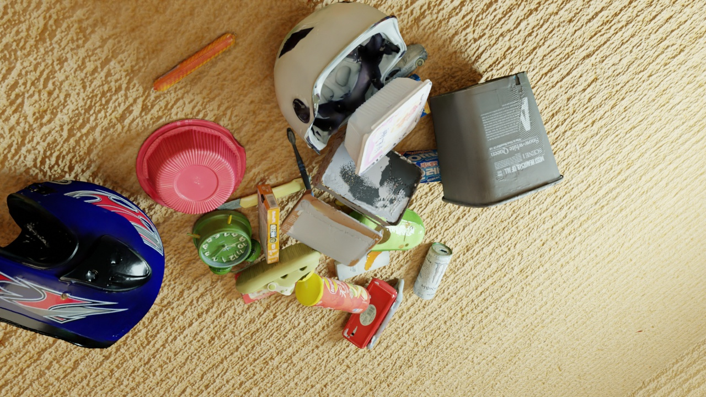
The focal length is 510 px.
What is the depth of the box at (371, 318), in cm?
130.4
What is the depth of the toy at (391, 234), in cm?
111.6
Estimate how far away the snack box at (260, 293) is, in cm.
113.0
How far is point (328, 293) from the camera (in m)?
1.12
